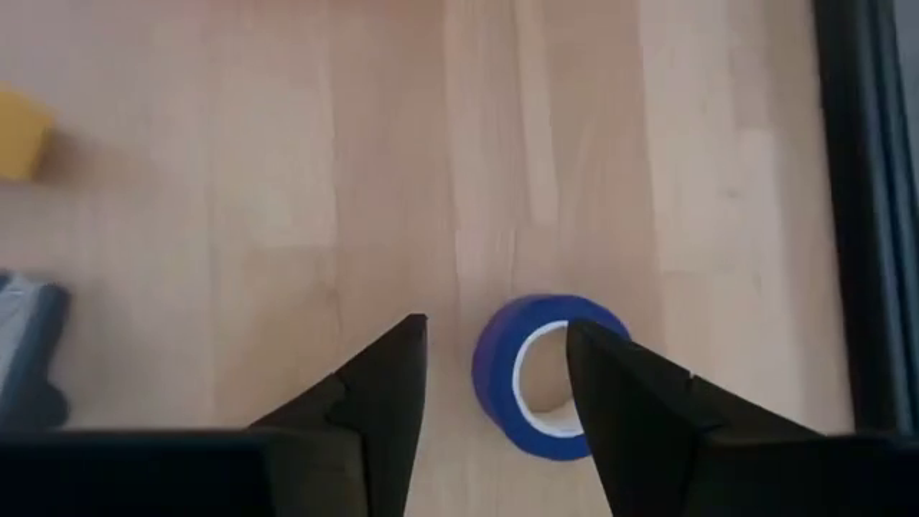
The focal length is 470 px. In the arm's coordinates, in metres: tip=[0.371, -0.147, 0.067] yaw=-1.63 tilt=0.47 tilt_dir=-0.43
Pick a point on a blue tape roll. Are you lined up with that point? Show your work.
Blue tape roll: at (553, 376)
Where the gripper would land: (449, 320)
Error right in the image ≈ 0.043 m
Error up in the image ≈ -0.023 m
Image right, in the arm's axes = (cos(yaw), sin(yaw)) = (cos(-1.63), sin(-1.63)) = (-0.059, -0.998)
Image up, in the arm's axes = (-sin(yaw), cos(yaw)) = (0.998, -0.059)
Move = error right × image right + error up × image up = 0.043 × (-0.059, -0.998) + (-0.023) × (0.998, -0.059) = (-0.025, -0.042) m
Goal = tip + move = (0.371, -0.147) + (-0.025, -0.042) = (0.346, -0.189) m
Length of the move = √((-0.025)² + (-0.042)²) = 0.049 m
Lined up (within 0.02 m)? 0.049 ≥ 0.02, so no
